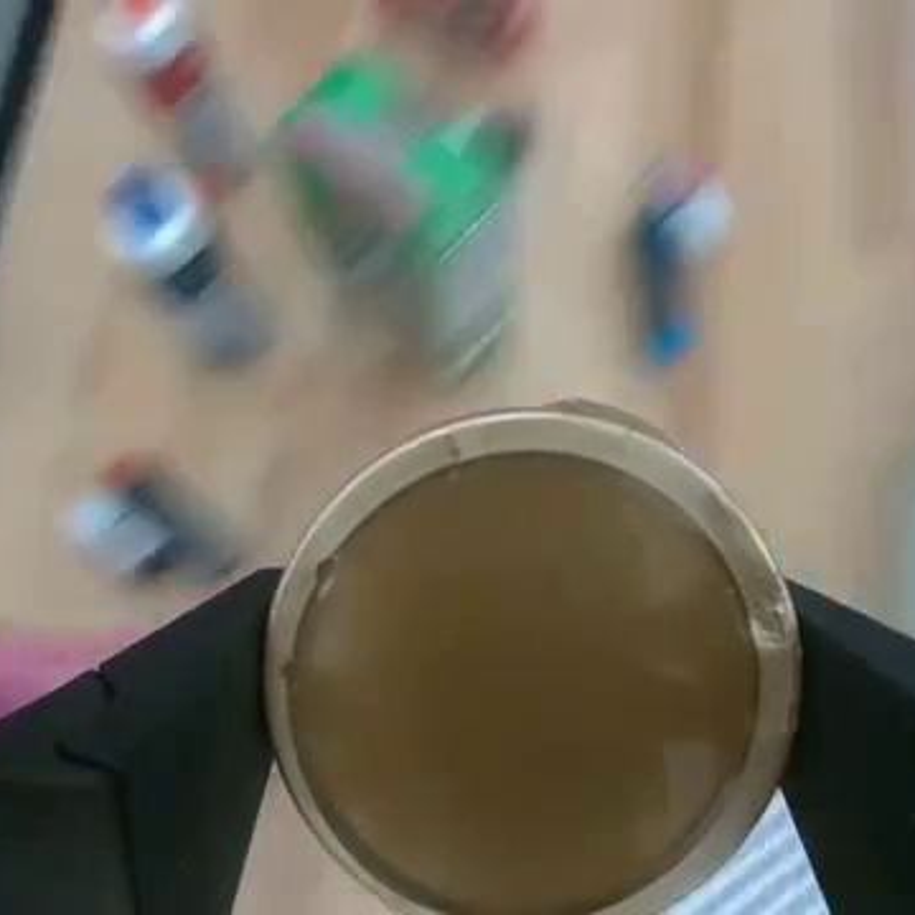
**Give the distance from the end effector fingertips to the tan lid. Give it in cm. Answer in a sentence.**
The gap between the jaw tips and the tan lid is about 1.7 centimeters.

